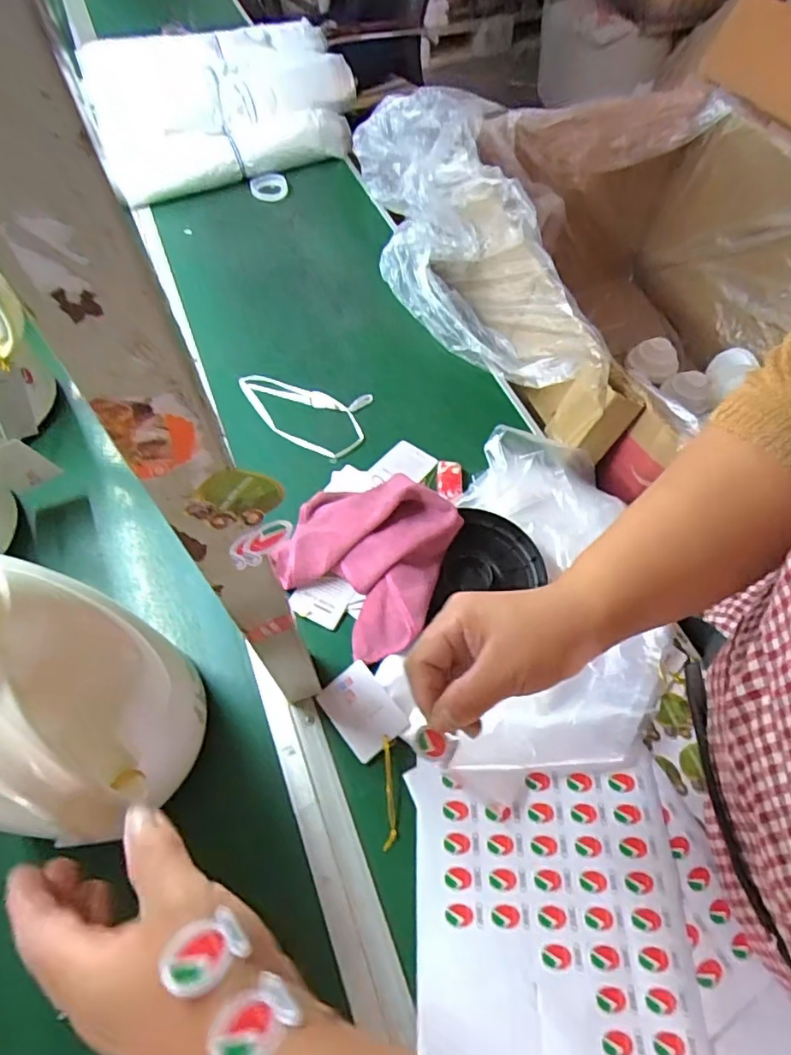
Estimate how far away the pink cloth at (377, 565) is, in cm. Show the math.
Edge pixels: (452, 505), (353, 659)
Real size ≈ 16.9 cm
Size in pixels = √((452 − 353)² + (659 − 505)²) = 183 px
Focal length ≈ 560 px
Distance from the camera = focal length × real size ÷ size in pixels = 560 × 16.9 ÷ 183 = 51.7 cm
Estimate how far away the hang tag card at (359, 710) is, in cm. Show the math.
Edge pixels: (329, 720), (403, 660)
Real size ≈ 8.0 cm
Size in pixels = √((403 − 329)² + (720 − 660)²) = 95 px
Distance from the camera = focal length × real size ÷ size in pixels = 560 × 8.0 ÷ 95 = 47.2 cm
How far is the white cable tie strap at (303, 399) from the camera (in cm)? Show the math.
Edge pixels: (238, 380), (372, 403)
Real size ≈ 15.6 cm
Size in pixels = √((372 − 238)² + (403 − 380)²) = 136 px
Distance from the camera = focal length × real size ÷ size in pixels = 560 × 15.6 ÷ 136 = 64.2 cm
